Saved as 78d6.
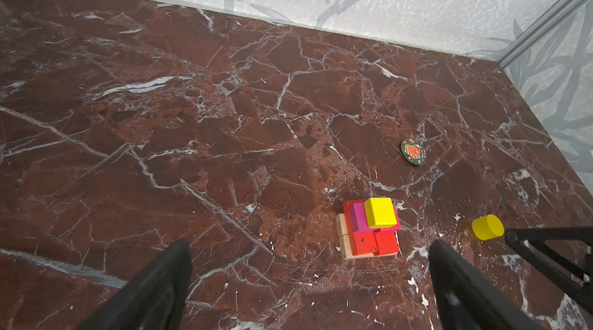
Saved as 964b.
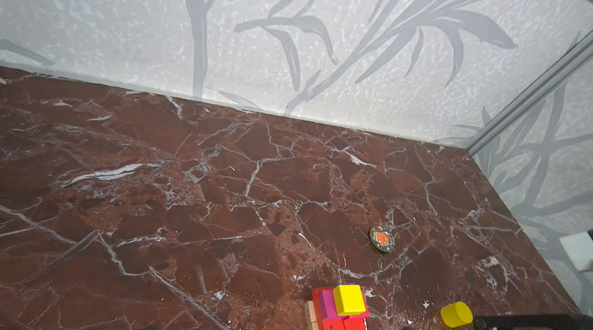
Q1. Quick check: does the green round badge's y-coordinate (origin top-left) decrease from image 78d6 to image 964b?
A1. No

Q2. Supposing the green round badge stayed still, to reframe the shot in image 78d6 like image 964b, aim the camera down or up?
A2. Up

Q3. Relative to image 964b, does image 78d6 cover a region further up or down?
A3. Down

